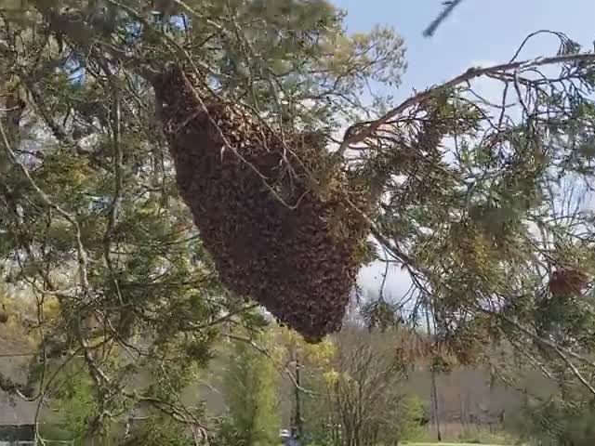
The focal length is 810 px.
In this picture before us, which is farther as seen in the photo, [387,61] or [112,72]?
[387,61]

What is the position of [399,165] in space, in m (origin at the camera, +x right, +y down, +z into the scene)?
(0.21, -0.12, 1.70)

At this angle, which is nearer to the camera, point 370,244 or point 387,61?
point 370,244

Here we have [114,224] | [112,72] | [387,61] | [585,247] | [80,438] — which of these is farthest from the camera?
[80,438]

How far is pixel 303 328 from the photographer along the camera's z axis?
5.24 feet

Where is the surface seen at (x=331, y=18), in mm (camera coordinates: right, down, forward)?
(94, -569, 2258)

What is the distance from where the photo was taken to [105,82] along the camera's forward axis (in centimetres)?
215

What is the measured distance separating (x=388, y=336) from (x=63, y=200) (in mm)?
1280

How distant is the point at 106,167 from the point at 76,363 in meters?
0.97

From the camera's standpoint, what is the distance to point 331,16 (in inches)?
88.4

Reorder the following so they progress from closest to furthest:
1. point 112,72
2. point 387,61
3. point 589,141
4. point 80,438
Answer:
point 589,141, point 112,72, point 387,61, point 80,438

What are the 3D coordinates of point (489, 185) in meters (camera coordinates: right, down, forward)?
(0.31, -0.06, 1.32)

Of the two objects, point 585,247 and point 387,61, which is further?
point 387,61

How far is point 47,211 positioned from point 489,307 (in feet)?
4.86

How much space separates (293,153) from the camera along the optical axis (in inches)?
63.6

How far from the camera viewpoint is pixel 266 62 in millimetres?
1899

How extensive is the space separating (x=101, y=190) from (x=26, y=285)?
62 cm

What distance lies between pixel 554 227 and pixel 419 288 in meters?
0.34

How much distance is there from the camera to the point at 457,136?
1602mm

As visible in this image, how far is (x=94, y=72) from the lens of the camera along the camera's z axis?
7.19ft

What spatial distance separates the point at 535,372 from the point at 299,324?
659 millimetres

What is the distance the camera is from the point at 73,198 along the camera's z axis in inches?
110

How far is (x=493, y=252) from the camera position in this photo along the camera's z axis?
1575mm
